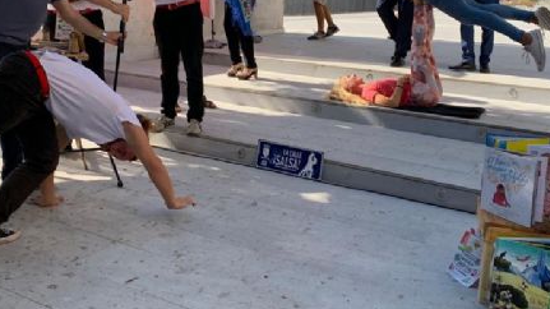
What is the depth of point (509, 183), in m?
2.742
